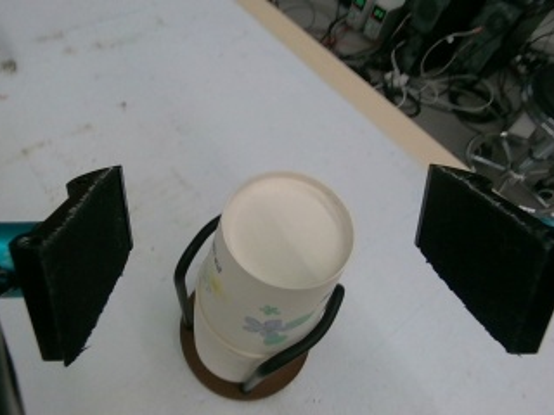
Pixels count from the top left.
Is pixel <450, 61> farther from the camera than pixel <255, 258>? Reply YES or NO. -> YES.
Can you see whether pixel <487, 94> or pixel <161, 372> is farther from the camera? -> Pixel <487, 94>.
Next, the distance between pixel <255, 258> and pixel <161, 372>. -> Approximately 201 millimetres.
I need the actual distance from pixel <450, 61> to pixel <191, 332>, not the on-screen one. -> Approximately 1676 millimetres.
